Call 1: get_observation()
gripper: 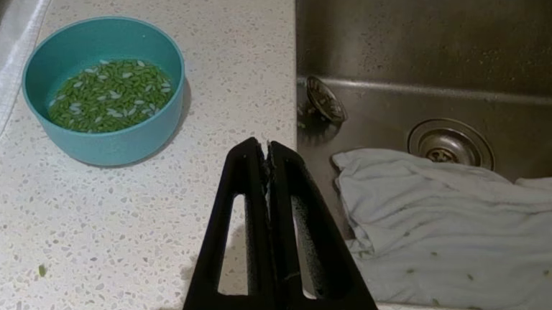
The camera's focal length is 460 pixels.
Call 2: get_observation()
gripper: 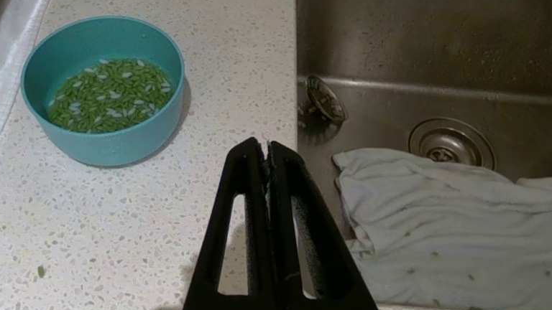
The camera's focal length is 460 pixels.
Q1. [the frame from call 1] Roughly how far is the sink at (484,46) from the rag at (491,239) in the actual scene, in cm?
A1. 24.6 cm

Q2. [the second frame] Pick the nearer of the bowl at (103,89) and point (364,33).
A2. the bowl at (103,89)

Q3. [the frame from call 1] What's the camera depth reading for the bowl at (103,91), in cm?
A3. 35.2 cm

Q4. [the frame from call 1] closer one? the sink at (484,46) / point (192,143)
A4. point (192,143)

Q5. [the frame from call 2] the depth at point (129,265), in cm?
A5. 30.0 cm

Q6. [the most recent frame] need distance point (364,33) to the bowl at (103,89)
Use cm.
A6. 37.3 cm

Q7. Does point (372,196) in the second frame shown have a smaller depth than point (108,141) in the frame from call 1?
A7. nope

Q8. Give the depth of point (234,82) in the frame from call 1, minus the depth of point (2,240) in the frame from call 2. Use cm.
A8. 10.1 cm

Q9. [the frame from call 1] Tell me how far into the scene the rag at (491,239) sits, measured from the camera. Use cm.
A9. 59.0 cm

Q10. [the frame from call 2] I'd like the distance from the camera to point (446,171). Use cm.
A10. 61.9 cm

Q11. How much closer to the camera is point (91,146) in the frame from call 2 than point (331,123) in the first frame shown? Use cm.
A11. 35.5 cm

